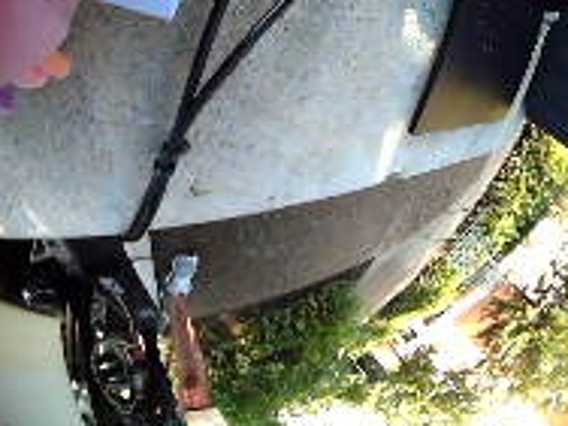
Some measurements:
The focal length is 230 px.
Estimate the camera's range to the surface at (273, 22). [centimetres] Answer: It's about 7.8 cm away.
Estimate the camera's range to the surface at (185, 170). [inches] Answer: That's 5.5 in.
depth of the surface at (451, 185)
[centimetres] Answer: The camera is 184.4 cm from the surface at (451, 185).
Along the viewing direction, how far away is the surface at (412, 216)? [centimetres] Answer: That's 181.5 cm.
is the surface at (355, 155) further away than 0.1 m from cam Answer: yes
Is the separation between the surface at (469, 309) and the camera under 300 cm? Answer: no
